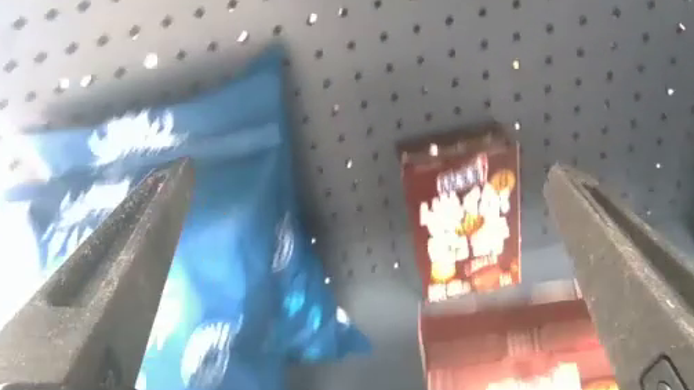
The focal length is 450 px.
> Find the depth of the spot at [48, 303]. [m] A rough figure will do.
0.07 m
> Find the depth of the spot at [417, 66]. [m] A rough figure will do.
0.35 m
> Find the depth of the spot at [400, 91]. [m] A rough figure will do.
0.36 m
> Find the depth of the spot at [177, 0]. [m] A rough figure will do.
0.31 m
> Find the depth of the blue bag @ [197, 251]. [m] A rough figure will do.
0.27 m
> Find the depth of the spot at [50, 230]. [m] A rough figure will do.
0.29 m
